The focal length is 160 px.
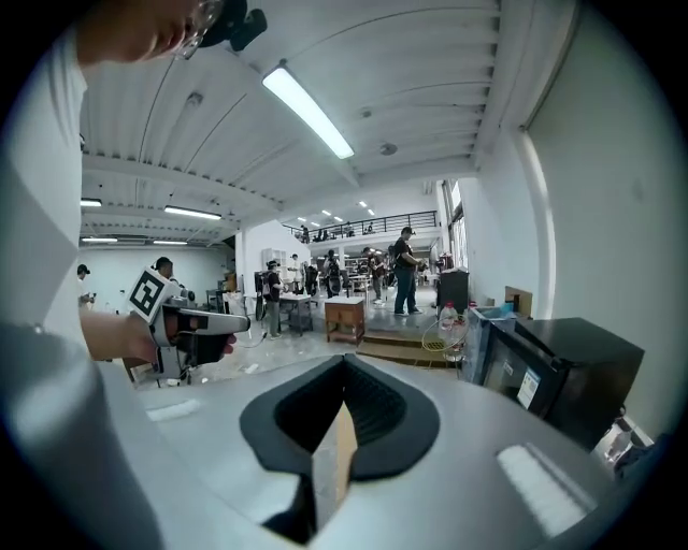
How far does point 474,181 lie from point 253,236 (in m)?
5.43

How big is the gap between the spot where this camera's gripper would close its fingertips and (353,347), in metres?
2.70

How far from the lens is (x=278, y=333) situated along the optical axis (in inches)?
125.28

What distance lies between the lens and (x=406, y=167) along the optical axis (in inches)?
87.69

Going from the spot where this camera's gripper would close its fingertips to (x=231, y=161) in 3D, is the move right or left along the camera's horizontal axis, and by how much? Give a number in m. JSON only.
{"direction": "left", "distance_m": 1.567}

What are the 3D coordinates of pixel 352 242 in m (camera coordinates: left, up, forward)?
(-0.252, 1.103, 5.467)

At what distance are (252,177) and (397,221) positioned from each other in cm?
449.3

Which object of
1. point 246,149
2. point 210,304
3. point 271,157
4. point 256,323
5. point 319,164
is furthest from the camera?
point 210,304

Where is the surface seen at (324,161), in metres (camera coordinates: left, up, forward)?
(0.307, 1.687, 2.131)

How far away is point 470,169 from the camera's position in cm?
183.9

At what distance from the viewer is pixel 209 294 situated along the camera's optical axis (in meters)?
4.49

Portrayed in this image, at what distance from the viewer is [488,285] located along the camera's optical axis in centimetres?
200.8

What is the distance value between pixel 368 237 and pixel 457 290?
3517 millimetres

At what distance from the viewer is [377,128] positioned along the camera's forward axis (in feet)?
4.83

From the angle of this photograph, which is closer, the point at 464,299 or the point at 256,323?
the point at 464,299

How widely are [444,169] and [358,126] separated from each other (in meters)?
1.49

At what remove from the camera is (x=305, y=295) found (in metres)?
3.28

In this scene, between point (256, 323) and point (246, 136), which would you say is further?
point (256, 323)

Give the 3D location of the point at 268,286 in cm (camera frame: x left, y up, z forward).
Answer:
(143.9, -22.2, 288.9)

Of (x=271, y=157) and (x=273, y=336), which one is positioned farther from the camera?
(x=273, y=336)

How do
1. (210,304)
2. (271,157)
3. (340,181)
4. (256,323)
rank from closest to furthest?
(271,157), (340,181), (256,323), (210,304)

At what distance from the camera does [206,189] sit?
200.4 centimetres

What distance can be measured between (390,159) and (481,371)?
285.0 centimetres

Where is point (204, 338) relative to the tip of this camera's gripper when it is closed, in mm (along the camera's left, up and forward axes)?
(202, -43, 82)

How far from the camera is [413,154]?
1930 mm

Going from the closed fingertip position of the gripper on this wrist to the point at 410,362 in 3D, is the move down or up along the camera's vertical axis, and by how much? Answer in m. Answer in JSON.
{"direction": "down", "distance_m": 1.092}

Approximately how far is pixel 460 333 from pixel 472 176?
235.0cm
